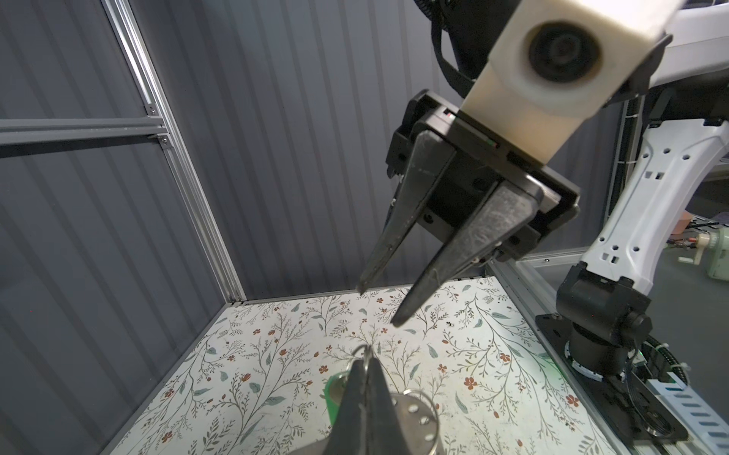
Which of pixel 524,170 and pixel 350,357 is at the front, depth-wise? -> pixel 524,170
Pixel 201,17 closer than 30 inches to the lens? -> Yep.
Depth-wise, pixel 441,110 or pixel 83,307: which comes first? -> pixel 441,110
What's the z-distance of pixel 546,376 from the camera? (in inches) -> 15.1
Is distance camera to pixel 496,240 smaller than 3 inches? -> Nope.
For the log: distance between pixel 350,357 and pixel 524,170? (in inches) -> 17.5
Estimate the real-world distance between pixel 83,307 and pixel 546,376. (in inches) -> 29.3
